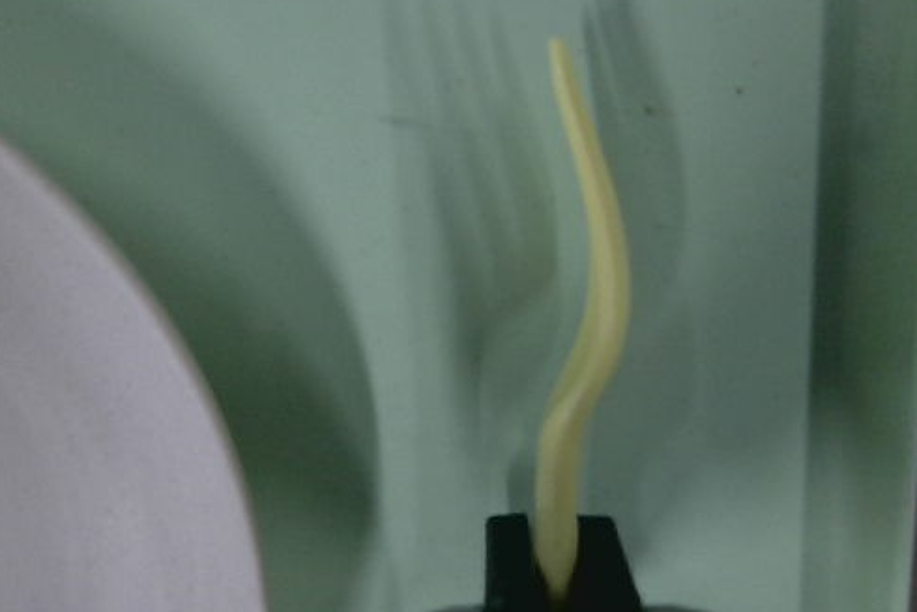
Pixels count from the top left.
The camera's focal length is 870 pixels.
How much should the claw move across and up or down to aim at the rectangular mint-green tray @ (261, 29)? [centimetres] Left: 4.8 cm, up: 9.7 cm.
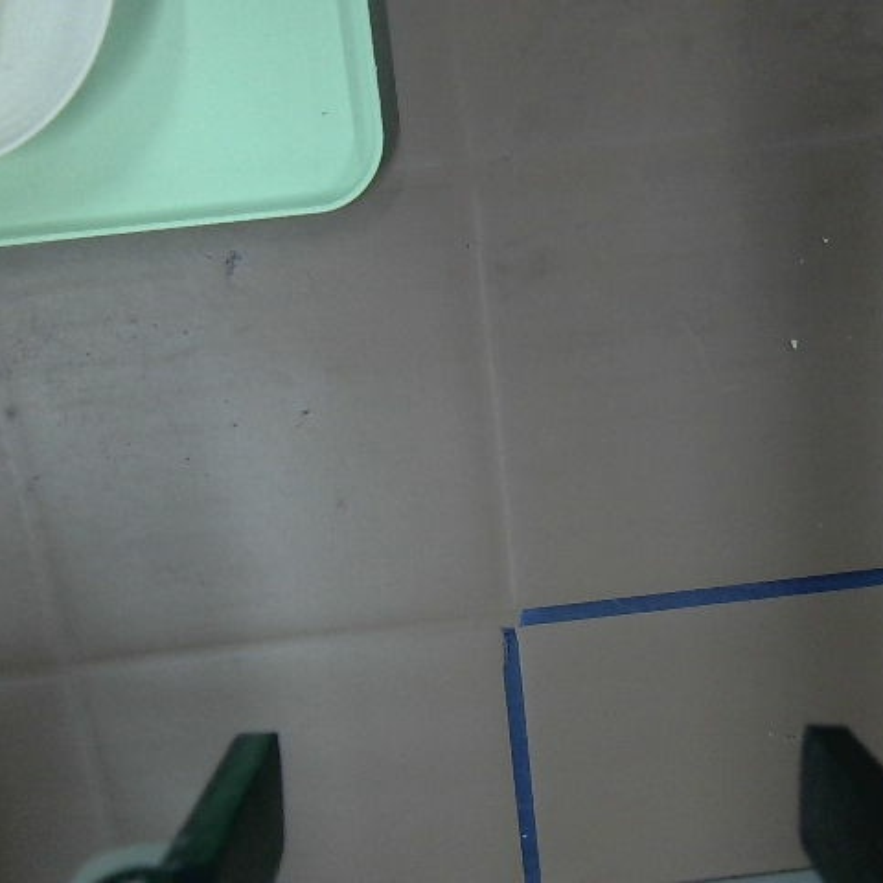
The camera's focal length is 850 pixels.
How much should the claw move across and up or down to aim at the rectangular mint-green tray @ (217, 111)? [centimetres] Left: 13.3 cm, up: 18.7 cm.
